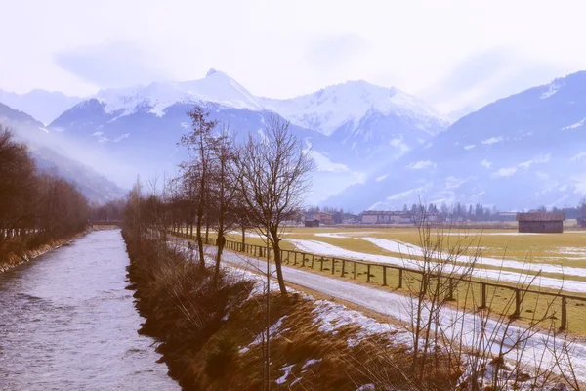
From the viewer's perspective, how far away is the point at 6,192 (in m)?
53.2

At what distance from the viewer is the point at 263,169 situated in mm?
23109

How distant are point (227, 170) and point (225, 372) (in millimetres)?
14493

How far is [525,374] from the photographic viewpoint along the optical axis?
1070cm

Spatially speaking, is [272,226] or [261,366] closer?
[261,366]

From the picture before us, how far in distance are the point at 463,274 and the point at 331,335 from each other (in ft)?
31.0

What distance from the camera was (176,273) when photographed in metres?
27.8

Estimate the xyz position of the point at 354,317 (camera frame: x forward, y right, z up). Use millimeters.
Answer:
(18047, 2014, -4011)

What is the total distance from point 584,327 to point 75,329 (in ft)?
74.0

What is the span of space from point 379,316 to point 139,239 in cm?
4377

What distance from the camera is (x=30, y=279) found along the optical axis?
44844 mm

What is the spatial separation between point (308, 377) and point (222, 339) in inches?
206

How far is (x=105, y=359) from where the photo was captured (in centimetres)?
2214

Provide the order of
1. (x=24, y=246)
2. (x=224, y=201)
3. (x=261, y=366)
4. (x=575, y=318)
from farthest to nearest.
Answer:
(x=24, y=246) > (x=224, y=201) > (x=575, y=318) > (x=261, y=366)

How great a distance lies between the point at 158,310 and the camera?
1153 inches

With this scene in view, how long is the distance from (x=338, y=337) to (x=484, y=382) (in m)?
5.99

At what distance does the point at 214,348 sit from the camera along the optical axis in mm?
20016

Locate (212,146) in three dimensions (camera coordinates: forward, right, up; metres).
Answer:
(32.75, -4.82, 2.95)

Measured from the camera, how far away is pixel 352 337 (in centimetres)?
1580

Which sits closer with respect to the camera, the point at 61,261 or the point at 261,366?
the point at 261,366

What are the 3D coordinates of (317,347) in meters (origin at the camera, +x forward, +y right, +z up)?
(16.05, 0.73, -4.45)

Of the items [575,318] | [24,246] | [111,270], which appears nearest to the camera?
[575,318]

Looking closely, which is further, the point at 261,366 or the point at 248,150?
the point at 248,150
